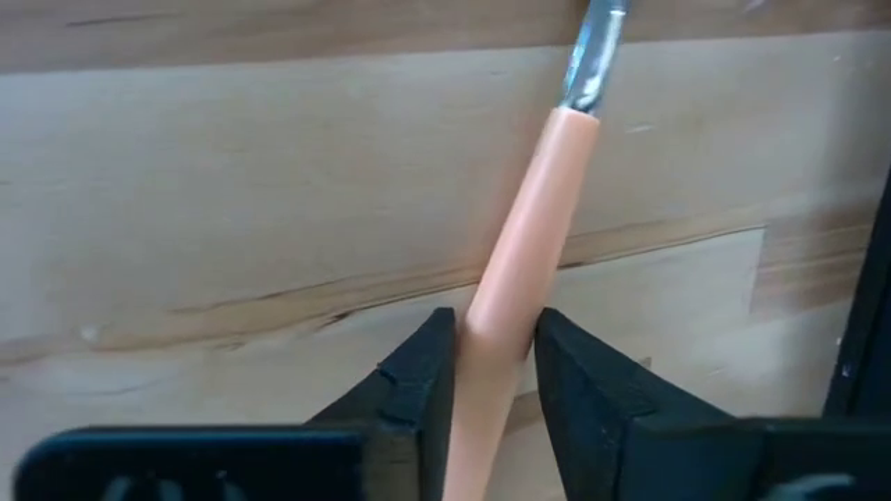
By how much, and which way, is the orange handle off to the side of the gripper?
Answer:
The side-to-side move that centers the gripper on the orange handle is 0.4 centimeters to the right.
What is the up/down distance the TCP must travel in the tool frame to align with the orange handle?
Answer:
Relative to where the jaws point in the wrist view, the orange handle is 1.7 centimeters up.
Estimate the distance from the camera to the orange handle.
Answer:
The orange handle has a depth from the camera of 9.7 centimeters.
